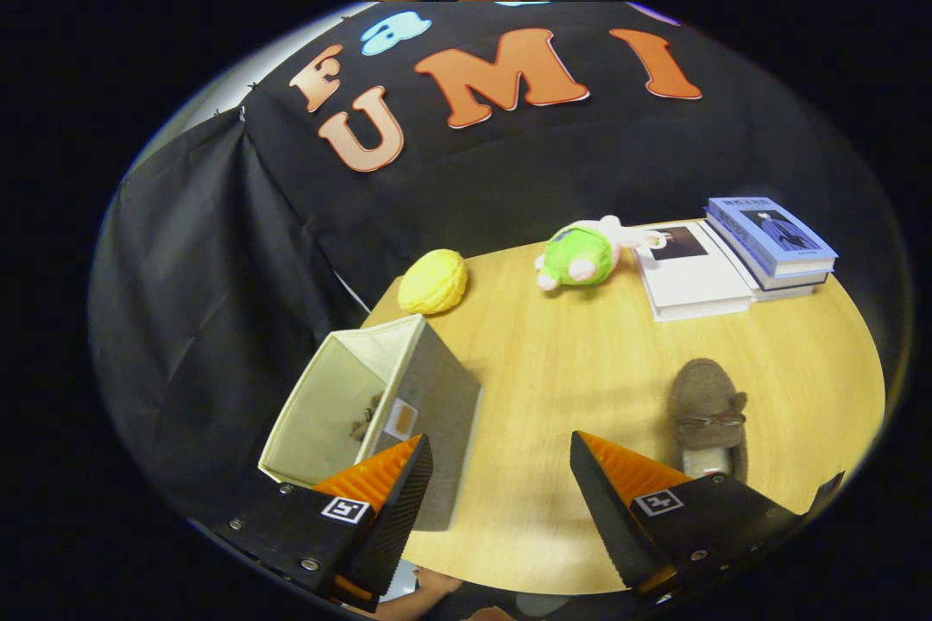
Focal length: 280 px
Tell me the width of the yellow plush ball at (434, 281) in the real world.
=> 13.9 cm
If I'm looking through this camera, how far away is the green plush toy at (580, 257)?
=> 40.3 cm
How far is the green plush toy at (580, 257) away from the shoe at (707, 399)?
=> 28.9 cm
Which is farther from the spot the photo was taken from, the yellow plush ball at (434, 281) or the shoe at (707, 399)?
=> The yellow plush ball
